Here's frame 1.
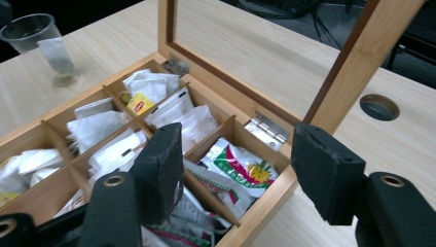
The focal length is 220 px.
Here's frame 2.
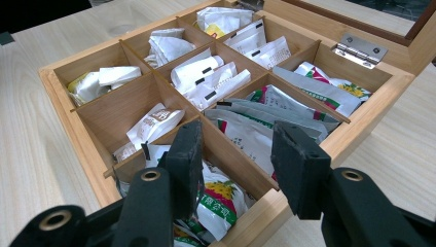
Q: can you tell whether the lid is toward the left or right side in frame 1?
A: right
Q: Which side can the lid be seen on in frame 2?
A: right
